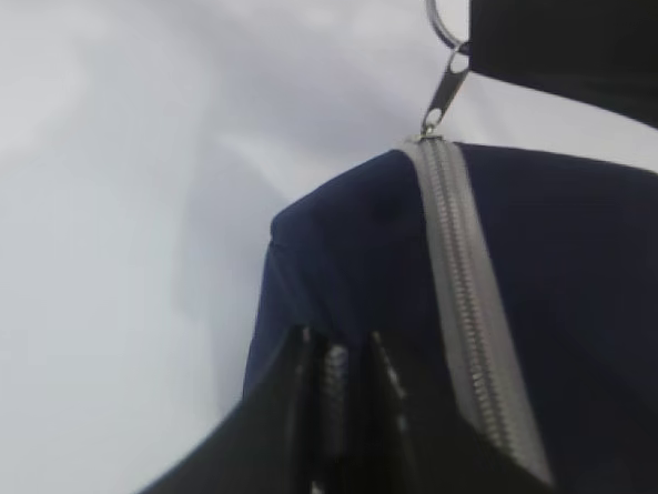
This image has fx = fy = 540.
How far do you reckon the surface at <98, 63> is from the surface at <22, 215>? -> roughly 3.9 in
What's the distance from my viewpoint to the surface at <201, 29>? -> It's roughly 13.1 in from the lens.
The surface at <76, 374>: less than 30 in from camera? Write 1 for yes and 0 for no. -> 1
